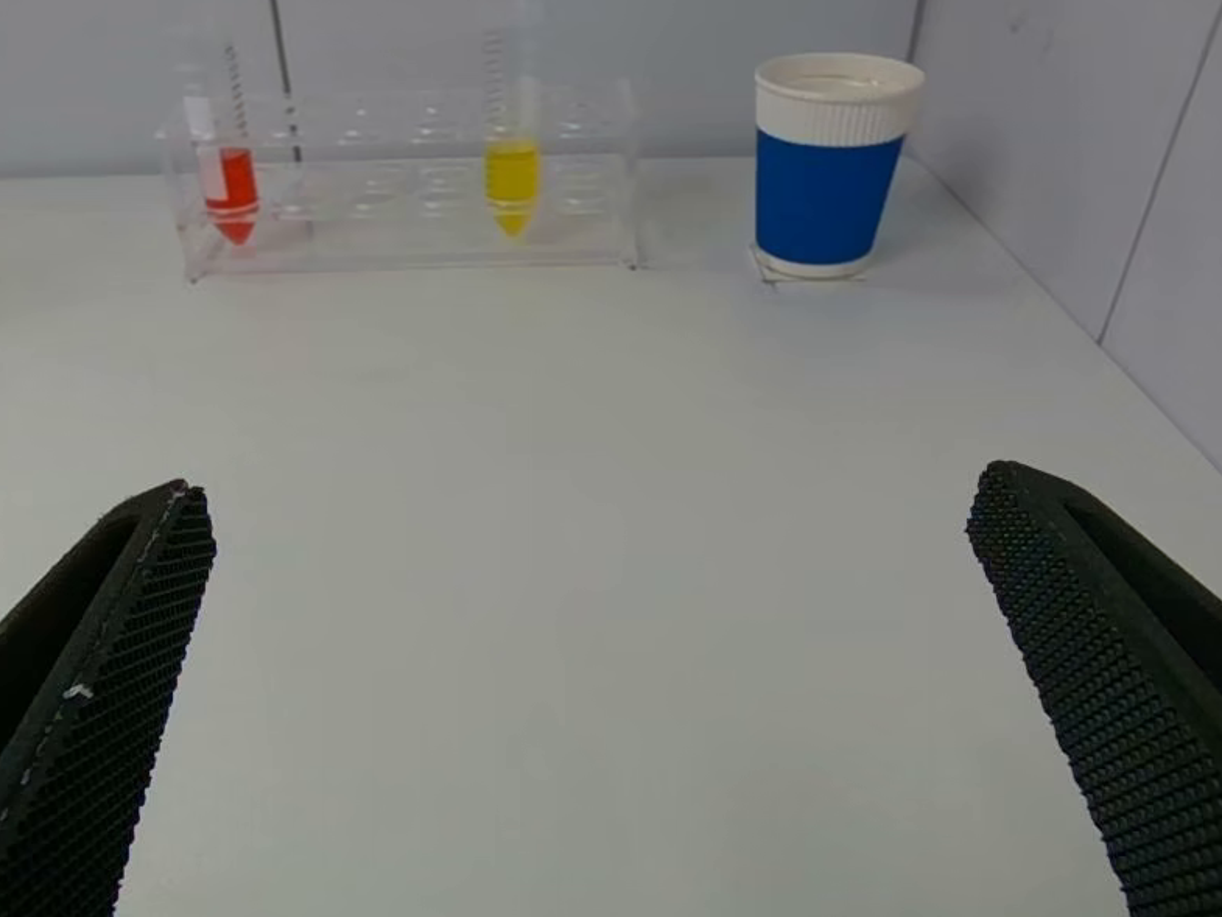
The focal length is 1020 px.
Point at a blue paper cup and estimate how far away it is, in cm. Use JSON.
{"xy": [835, 98], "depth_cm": 44.3}
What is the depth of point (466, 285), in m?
0.52
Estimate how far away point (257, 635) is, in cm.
31.5
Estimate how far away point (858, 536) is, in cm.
34.4
